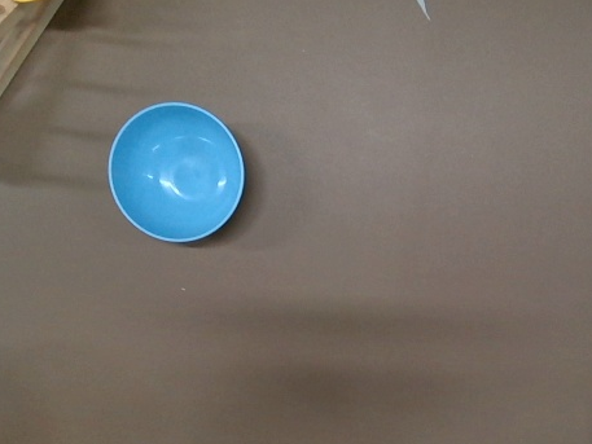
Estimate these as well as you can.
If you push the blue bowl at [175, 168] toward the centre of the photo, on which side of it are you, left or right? left
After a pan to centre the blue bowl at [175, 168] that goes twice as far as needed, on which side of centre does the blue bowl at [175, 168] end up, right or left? right
